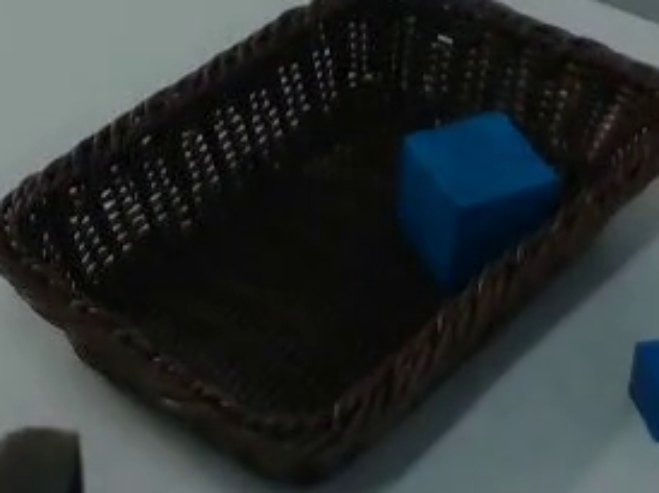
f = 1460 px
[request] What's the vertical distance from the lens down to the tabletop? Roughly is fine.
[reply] 0.46 metres
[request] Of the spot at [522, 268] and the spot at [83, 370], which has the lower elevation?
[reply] the spot at [83, 370]
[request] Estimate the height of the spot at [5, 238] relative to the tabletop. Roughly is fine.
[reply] 0.07 metres
